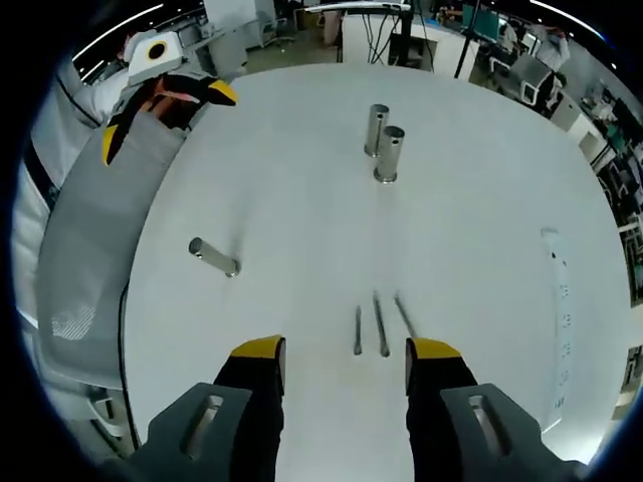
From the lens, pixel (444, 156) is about 23.3 cm away.
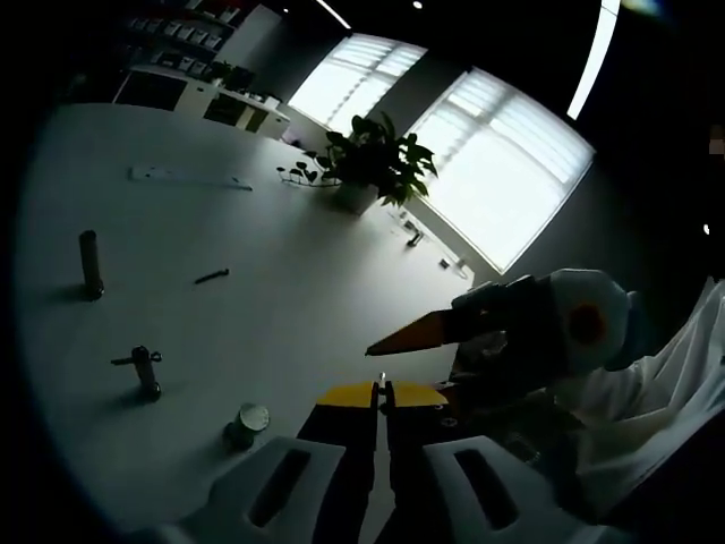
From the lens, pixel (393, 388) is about 10.3 cm away.
